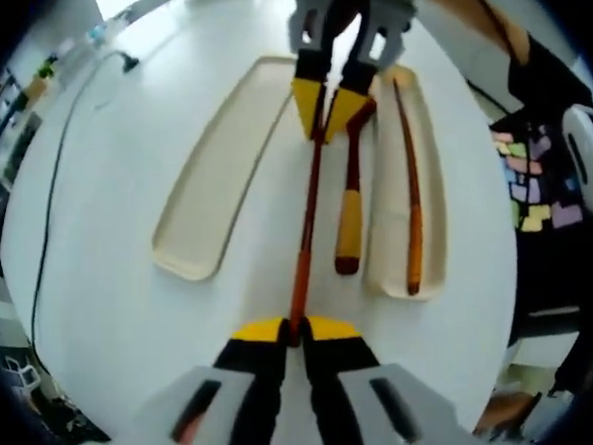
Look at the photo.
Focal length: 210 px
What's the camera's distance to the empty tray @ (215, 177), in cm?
About 14.7 centimeters
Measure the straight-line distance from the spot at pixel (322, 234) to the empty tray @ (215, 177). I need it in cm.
About 8.8 centimeters
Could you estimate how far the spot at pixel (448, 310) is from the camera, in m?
About 0.122 meters
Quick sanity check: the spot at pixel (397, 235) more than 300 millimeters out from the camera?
No
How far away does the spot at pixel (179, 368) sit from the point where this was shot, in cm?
About 10.5 centimeters
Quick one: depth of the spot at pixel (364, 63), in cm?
About 10.3 centimeters
